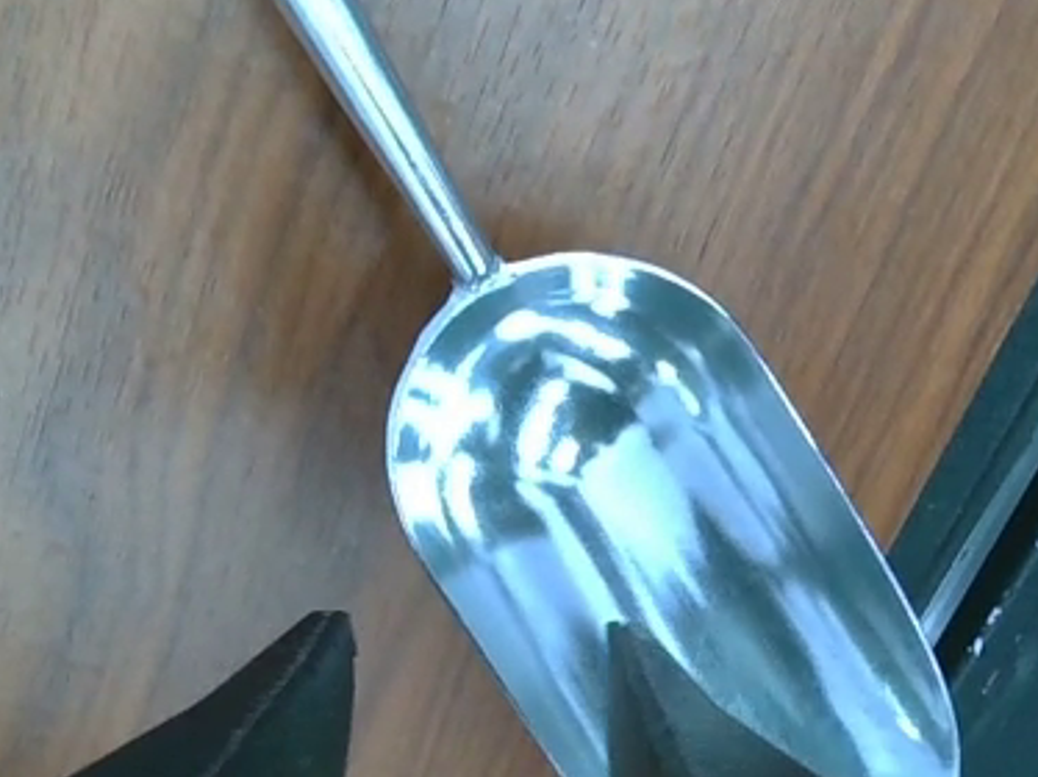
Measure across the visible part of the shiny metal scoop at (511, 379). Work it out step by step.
Real size: about 4.8 cm
Edge pixels: (389, 458), (672, 277)
Apparent size = sqrt((672 - 389)^2 + (458 - 277)^2) = 336 px
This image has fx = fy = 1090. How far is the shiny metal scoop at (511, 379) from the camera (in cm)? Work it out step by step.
Depth = focal length * real size / apparent size = 1090 * 4.8 / 336 = 15.6 cm
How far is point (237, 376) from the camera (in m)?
0.18
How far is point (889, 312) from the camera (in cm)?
20.1
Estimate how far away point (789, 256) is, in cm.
19.2
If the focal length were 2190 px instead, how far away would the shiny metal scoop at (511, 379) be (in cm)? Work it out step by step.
Depth = focal length * real size / apparent size = 2190 * 4.8 / 336 = 31.3 cm
